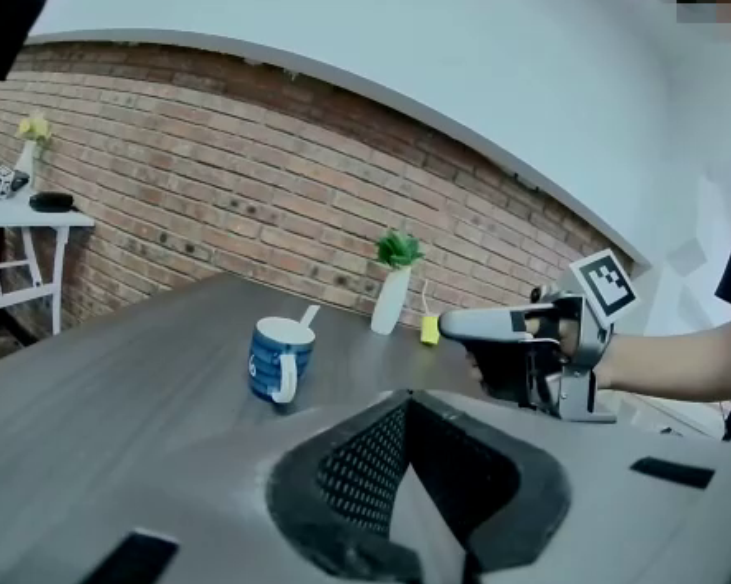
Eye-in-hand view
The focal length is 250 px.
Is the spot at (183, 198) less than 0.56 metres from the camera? no
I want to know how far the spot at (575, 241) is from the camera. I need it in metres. 0.900 metres
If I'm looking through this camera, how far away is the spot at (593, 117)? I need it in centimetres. 63.9 centimetres
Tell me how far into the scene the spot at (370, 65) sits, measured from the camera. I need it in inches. 22.6 inches
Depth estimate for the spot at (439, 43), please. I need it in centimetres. 56.3 centimetres
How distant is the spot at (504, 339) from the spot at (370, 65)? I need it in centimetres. 81.6 centimetres
